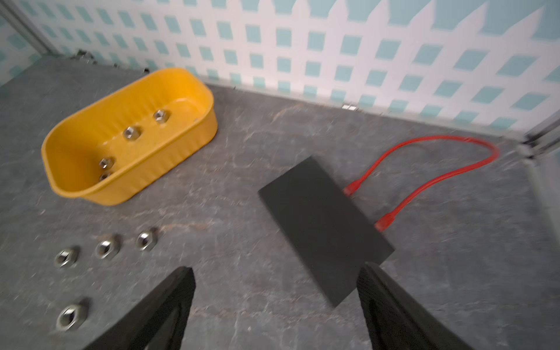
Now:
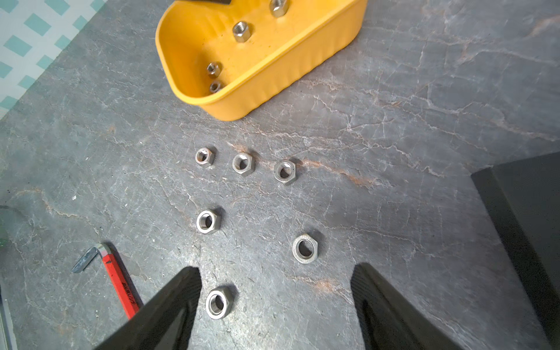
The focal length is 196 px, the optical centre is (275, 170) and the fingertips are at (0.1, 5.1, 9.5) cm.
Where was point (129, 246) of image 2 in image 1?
out of view
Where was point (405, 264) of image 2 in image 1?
[235, 268]
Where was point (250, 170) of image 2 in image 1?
[114, 251]
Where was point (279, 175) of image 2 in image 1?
[141, 245]
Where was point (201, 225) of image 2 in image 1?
[63, 324]
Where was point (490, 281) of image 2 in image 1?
[278, 254]
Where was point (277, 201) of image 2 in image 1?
[142, 266]
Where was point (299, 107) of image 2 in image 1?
[154, 189]
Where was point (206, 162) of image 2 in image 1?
[67, 262]
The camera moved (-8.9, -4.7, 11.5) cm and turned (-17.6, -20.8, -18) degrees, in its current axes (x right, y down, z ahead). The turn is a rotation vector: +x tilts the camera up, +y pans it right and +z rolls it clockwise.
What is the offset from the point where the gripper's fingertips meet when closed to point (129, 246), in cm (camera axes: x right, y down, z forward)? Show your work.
In image 1: out of view, so can't triangulate
Estimated depth ≈ 25.2 cm
Right of the camera ≈ -18.9 cm
Down from the camera ≈ 9.1 cm
Offset = (right, down, depth) − fingertips = (-18.9, 9.1, 25.2) − (0.1, 5.1, 9.5) = (-19.0, 4.0, 15.7) cm
Is that point where the fingertips would close? no
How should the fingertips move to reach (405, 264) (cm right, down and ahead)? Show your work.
In image 1: (235, 268)
Lens distortion: small
Without the rotation = (235, 268) rotated by (17.6, 20.8, 18) degrees = (290, 195)
Parallax in x = 290 − 405 = -115 px
Pixels from centre = 290 − 275 = 15 px
Depth = (focal length × move right − pixels from centre × move ahead) ÷ parallax = (196 × (-8.9) − 15 × 11.5) ÷ (-115) = (-1744.4 − 172.5) ÷ (-115) = -1916.9 ÷ (-115) = 16.7 cm
Right of the camera ≈ 11.1 cm
Down from the camera ≈ 7.5 cm
Offset = (right, down, depth) − fingertips = (11.1, 7.5, 16.7) − (0.1, 5.1, 9.5) = (11.0, 2.4, 7.2) cm
Is that point where the fingertips would close? no
